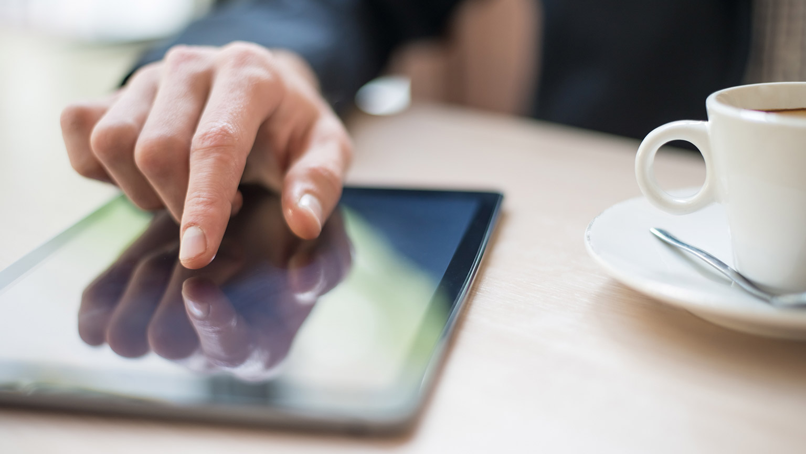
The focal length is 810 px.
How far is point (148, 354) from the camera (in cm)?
29.0
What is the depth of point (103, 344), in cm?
29.7
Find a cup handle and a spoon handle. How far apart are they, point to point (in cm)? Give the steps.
Cup handle: pixel (648, 165), depth ~ 33.1 cm
Spoon handle: pixel (714, 263), depth ~ 32.2 cm
Gap across the image ~ 4.6 cm
Depth gap = 33.1 - 32.2 = 0.9 cm
Distance = sqrt(gap across the image**2 + depth gap**2) = sqrt(4.6**2 + 0.9**2) = 4.7 cm
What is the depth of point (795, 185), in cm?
28.7
